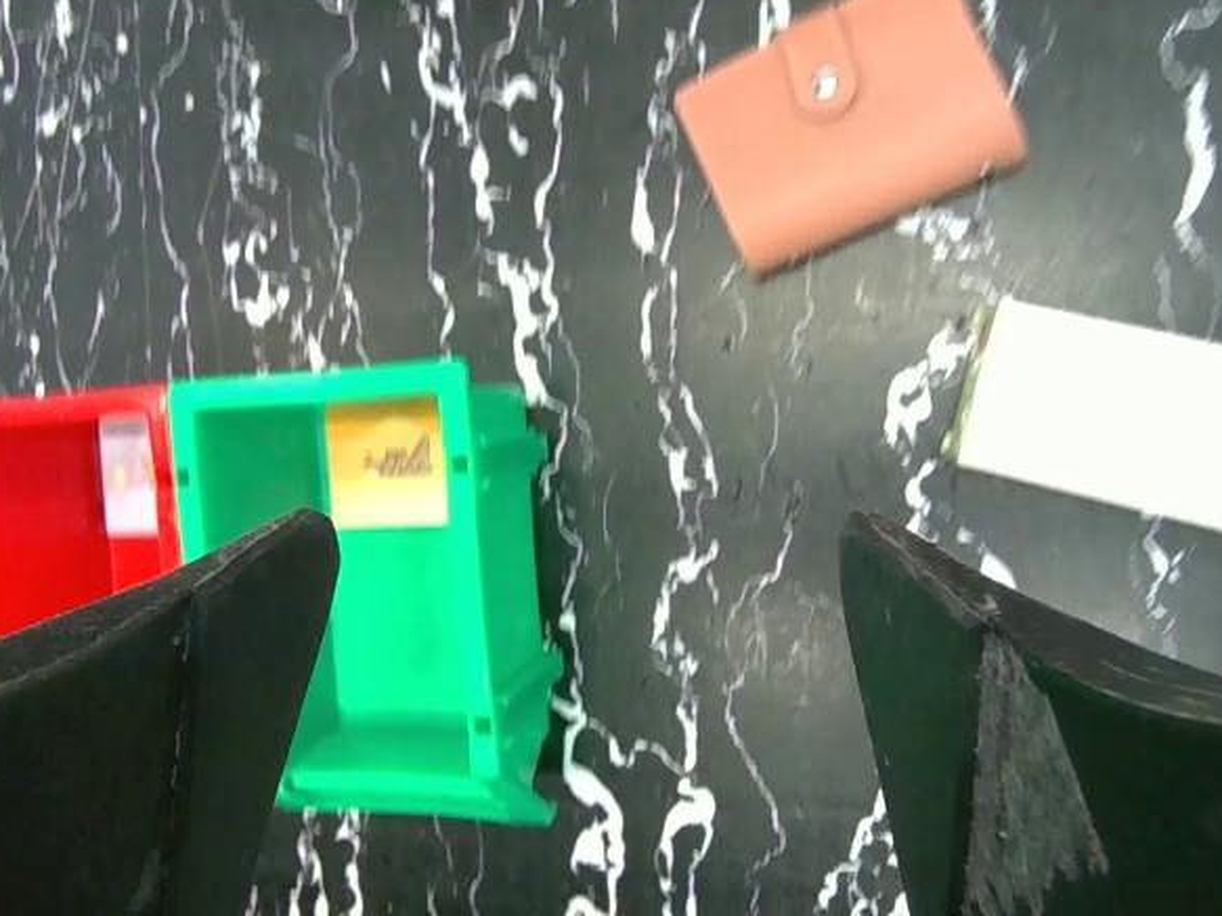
how wide would u say the wallet near [852, 120] is
(in meters)
0.104 metres.
Seen from the camera, which is farther off, the red bin or the wallet near [852, 120]?
The red bin.
